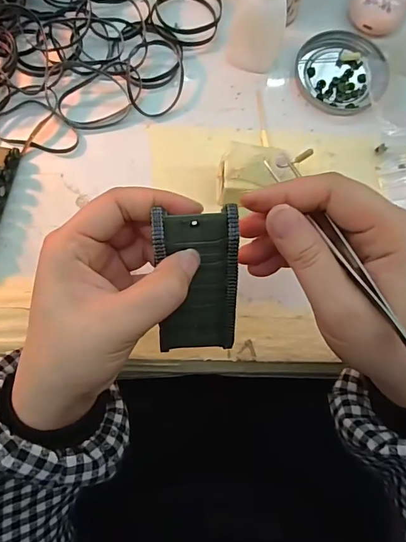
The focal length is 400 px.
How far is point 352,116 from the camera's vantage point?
1.187 feet

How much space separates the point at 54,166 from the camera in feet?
1.073

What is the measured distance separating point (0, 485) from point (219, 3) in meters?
0.414

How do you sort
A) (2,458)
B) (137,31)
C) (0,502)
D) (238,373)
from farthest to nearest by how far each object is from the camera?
(137,31)
(238,373)
(0,502)
(2,458)

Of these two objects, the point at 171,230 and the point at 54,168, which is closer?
the point at 171,230

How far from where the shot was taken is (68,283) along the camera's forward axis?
189 mm

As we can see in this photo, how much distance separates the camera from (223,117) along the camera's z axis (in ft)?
1.160

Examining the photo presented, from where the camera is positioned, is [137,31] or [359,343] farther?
[137,31]

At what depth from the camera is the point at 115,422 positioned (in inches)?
9.36

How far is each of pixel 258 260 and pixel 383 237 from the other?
0.068 metres

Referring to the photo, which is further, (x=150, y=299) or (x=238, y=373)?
(x=238, y=373)

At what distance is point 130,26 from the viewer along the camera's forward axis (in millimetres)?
354

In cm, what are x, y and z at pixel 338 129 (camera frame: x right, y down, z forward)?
(11.3, -12.2, 35.8)

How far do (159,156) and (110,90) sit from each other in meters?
0.076

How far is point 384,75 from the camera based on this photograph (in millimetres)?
370

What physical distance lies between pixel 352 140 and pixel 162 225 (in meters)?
0.232

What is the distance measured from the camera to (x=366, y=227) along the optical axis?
195mm

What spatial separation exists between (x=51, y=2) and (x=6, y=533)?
16.29 inches

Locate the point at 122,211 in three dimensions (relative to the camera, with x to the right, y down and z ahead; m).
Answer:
(-0.043, -0.031, 0.206)

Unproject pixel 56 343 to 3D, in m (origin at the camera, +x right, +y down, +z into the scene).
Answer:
(-0.071, 0.034, 0.186)

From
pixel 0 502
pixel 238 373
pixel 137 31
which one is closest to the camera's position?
pixel 0 502

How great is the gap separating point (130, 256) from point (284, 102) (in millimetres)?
221

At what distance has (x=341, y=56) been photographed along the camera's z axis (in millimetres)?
380
